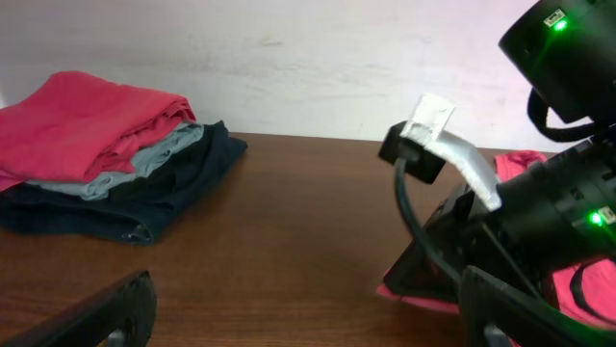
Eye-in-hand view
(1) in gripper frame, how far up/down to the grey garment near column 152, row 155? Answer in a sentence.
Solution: For the arm to point straight at the grey garment near column 152, row 155, its up/down shift in the gripper frame is 8.2 cm down.
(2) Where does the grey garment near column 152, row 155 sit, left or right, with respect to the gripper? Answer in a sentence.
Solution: Relative to the gripper, the grey garment near column 152, row 155 is on the left.
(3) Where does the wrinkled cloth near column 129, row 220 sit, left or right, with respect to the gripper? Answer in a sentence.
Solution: Relative to the gripper, the wrinkled cloth near column 129, row 220 is on the left.
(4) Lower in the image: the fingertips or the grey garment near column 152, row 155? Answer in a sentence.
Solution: In the image, the fingertips appear lower than the grey garment near column 152, row 155.
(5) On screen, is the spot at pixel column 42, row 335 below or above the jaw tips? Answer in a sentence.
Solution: The spot at pixel column 42, row 335 appears below the jaw tips in the image.
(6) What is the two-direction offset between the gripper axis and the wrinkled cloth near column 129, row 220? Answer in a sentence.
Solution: The alignment correction needed for the wrinkled cloth near column 129, row 220 in the end effector's frame is 19.6 cm to the left and 12.1 cm down.
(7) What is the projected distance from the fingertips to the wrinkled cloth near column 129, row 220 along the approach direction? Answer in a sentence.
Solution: Ignoring sideways offset, the wrinkled cloth near column 129, row 220 is ahead of the fingertips along the approach axis by 21.0 cm.
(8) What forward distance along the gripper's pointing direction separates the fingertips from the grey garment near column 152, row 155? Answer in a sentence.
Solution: The approach depth from the fingertips to the grey garment near column 152, row 155 is about 29.8 cm.
